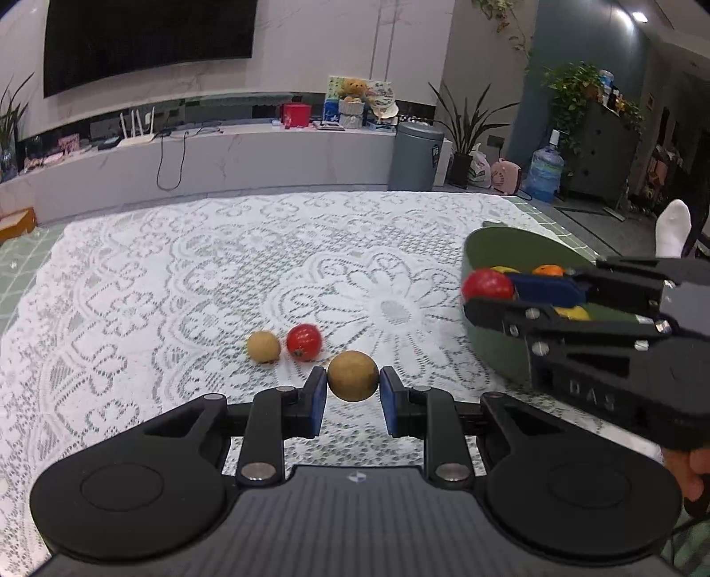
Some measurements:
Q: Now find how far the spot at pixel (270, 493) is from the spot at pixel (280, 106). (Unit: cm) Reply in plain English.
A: Somewhere around 199 cm.
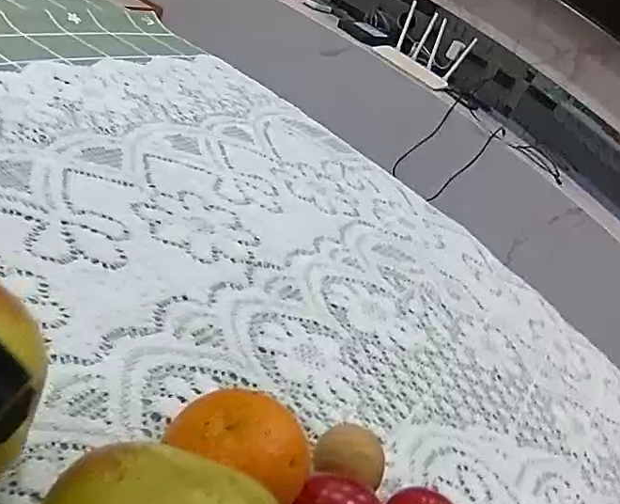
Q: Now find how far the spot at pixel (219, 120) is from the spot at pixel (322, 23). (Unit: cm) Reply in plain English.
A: Somewhere around 141 cm.
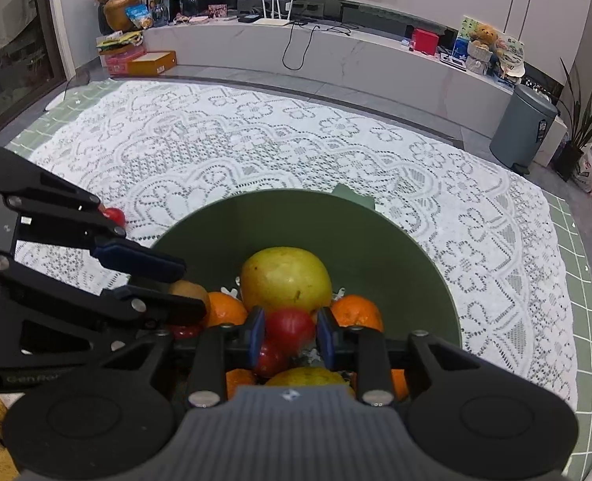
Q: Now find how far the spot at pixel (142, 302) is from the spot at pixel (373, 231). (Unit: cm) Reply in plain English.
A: Somewhere around 15 cm.
